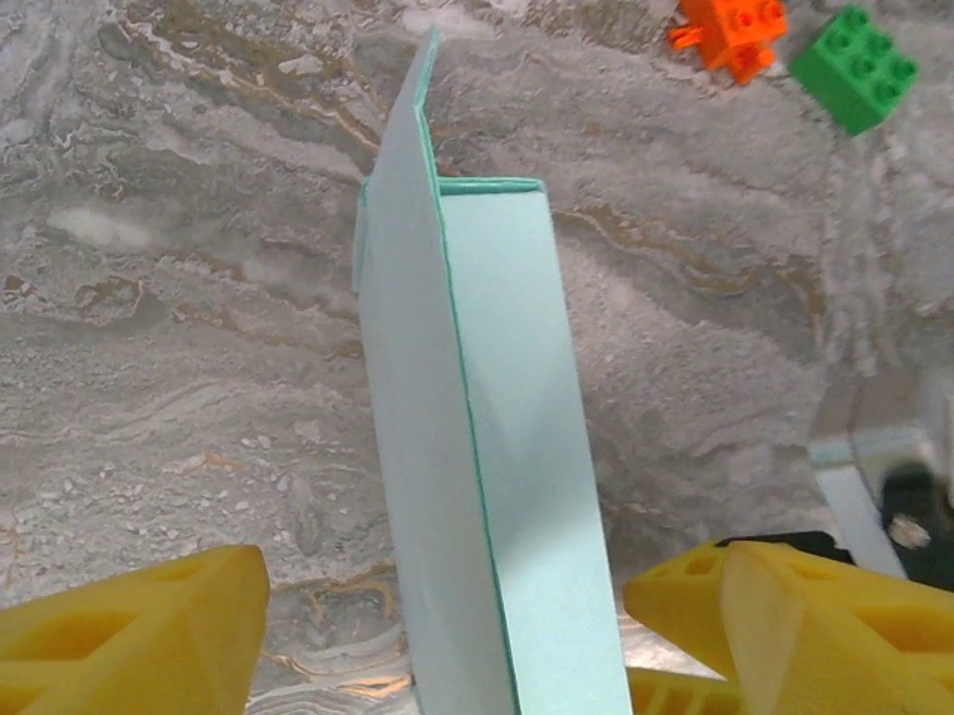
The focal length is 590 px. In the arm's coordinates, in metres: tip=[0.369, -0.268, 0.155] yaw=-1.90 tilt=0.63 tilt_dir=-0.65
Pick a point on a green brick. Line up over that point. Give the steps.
Green brick: at (853, 70)
Going straight down, the gripper lands at: (413, 502)
Error right in the picture ≈ 0.192 m
Error up in the picture ≈ 0.188 m
Picture right, in the arm's axes = (cos(yaw), sin(yaw)) = (cos(-1.90), sin(-1.90)) = (-0.323, -0.946)
Picture up, in the arm's axes = (-sin(yaw), cos(yaw)) = (0.946, -0.323)
Move = error right * picture right + error up * picture up = 0.192 * (-0.323, -0.946) + 0.188 * (0.946, -0.323) = (0.116, -0.242) m
Goal = tip + move = (0.369, -0.268) + (0.116, -0.242) = (0.485, -0.510) m
Length of the move = sqrt(0.116^2 + (-0.242)^2) = 0.268 m
Lined up before the move (within 0.02 m)? 0.268 >= 0.02, so no
